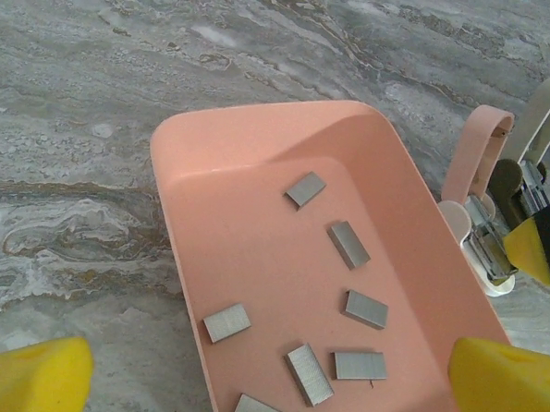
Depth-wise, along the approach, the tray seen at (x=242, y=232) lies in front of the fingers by 10.5 cm.
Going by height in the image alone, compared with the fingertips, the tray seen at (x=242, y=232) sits higher.
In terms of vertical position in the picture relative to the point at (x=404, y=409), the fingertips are further up.
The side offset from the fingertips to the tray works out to 1.5 cm left.
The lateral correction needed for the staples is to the right.
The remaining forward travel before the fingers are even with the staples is 8.2 cm.
